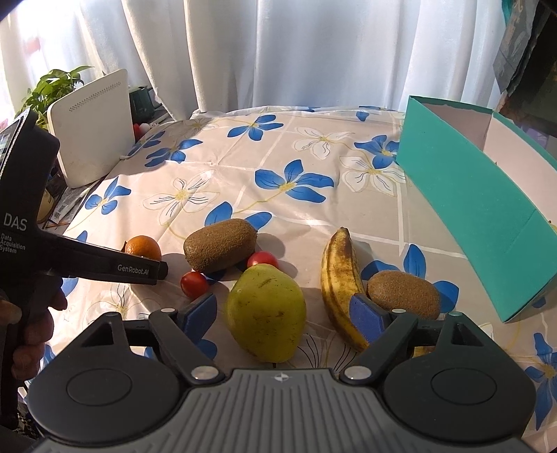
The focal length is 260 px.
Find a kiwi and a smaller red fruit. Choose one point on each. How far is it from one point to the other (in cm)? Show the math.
Kiwi: pixel (215, 247), depth: about 22.6 cm
Smaller red fruit: pixel (194, 285), depth: about 21.8 cm
Offset in the image plane: about 3.8 cm
Depth offset = 22.6 - 21.8 = 0.8 cm
Distance = sqrt(offset in the image plane^2 + depth offset^2) = sqrt(3.8^2 + 0.8^2) = 3.9 cm
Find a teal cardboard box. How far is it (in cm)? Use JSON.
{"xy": [488, 179], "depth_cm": 18.6}
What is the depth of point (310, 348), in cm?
19.2
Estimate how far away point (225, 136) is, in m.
0.441
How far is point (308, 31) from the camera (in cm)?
41.6
